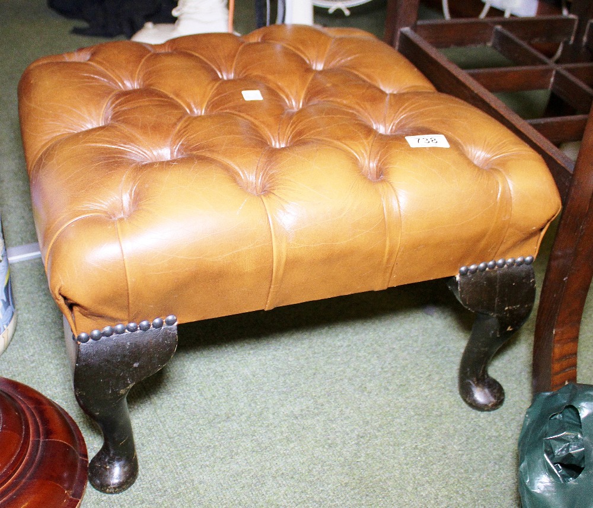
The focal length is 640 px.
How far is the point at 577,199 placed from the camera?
0.91 m

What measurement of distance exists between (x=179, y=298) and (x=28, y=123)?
373mm

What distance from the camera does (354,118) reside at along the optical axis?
94 cm

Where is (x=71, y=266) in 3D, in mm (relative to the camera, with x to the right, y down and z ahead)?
(-238, 14, 679)

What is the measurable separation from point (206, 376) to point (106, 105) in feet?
1.57

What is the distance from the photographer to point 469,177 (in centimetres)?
82

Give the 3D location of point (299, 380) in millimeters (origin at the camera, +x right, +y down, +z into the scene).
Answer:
(6, 220, 1111)

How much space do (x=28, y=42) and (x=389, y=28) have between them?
4.66 feet

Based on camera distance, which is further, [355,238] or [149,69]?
[149,69]

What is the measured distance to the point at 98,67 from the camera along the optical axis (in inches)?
39.8

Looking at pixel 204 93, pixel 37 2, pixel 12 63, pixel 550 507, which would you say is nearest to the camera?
pixel 550 507

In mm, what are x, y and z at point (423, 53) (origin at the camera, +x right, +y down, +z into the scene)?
(242, -384, 1226)

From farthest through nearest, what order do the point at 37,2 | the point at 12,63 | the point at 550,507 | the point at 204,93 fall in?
the point at 37,2 > the point at 12,63 > the point at 204,93 > the point at 550,507

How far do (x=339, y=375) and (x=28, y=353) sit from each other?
1.79ft

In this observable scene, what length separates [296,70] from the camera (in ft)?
3.45

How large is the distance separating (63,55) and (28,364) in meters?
0.53

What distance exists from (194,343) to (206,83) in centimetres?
46

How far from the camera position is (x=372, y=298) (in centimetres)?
130

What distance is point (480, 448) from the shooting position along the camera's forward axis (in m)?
1.02

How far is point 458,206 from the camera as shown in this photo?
31.9 inches

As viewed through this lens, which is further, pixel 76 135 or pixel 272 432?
pixel 272 432

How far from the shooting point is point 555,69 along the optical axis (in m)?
1.20
